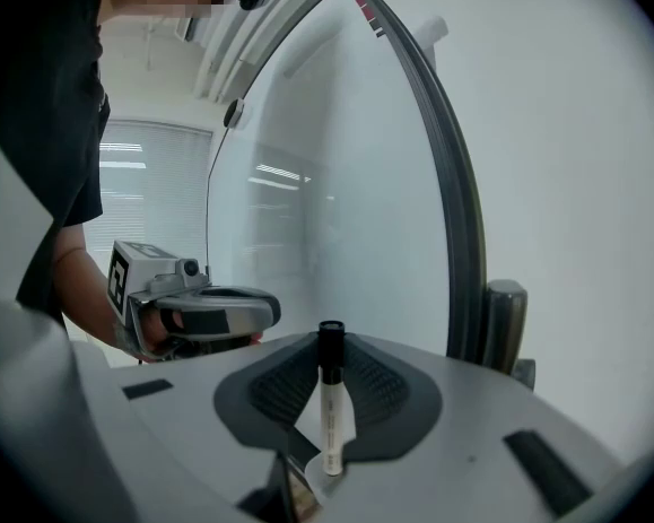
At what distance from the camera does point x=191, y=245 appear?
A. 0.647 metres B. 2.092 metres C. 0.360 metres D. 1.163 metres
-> D
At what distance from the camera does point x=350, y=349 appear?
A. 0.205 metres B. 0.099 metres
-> B
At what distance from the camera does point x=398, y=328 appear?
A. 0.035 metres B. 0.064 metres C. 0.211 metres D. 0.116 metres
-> D
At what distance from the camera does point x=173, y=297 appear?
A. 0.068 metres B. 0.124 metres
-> B
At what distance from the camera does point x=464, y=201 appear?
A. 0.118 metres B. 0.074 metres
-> B
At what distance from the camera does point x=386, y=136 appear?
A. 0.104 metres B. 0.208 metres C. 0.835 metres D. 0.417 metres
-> A
